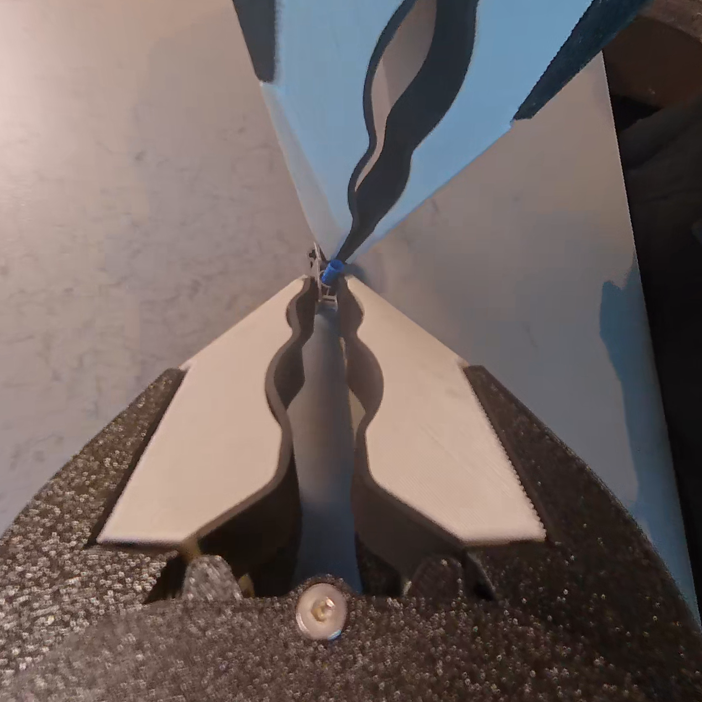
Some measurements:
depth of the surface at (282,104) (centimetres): 9.0
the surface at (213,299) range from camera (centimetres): 15.2
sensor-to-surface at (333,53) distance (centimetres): 8.3
